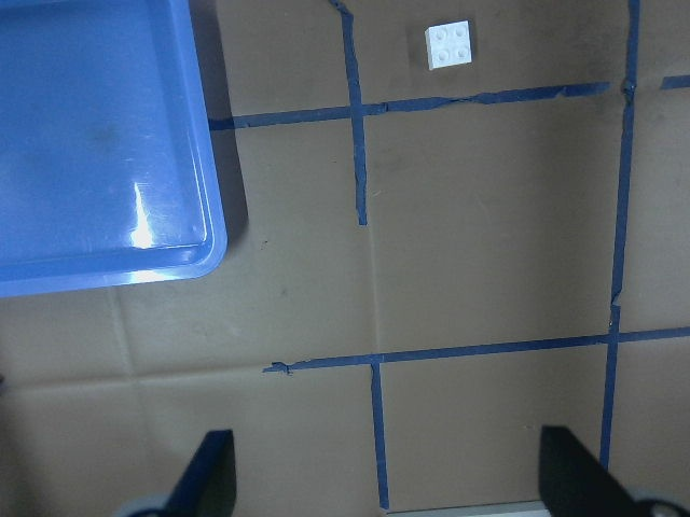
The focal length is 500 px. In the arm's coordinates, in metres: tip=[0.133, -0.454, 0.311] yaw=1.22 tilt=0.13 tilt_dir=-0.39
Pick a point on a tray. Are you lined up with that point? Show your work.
Tray: pixel (98, 129)
Going straight down, the gripper lands at: (361, 246)
Offset right in the image ≈ -0.231 m
Offset up in the image ≈ 0.111 m
Image right, in the arm's axes = (cos(yaw), sin(yaw)) = (cos(1.22), sin(1.22)) = (0.344, 0.939)
Image up, in the arm's axes = (-sin(yaw), cos(yaw)) = (-0.939, 0.344)
Move = offset right * image right + offset up * image up = -0.231 * (0.344, 0.939) + 0.111 * (-0.939, 0.344) = (-0.184, -0.179) m
Goal = tip + move = (0.133, -0.454) + (-0.184, -0.179) = (-0.051, -0.633) m
Distance to move = sqrt((-0.184)^2 + (-0.179)^2) = 0.257 m
Lined up (within 0.02 m)? 0.257 >= 0.02, so no
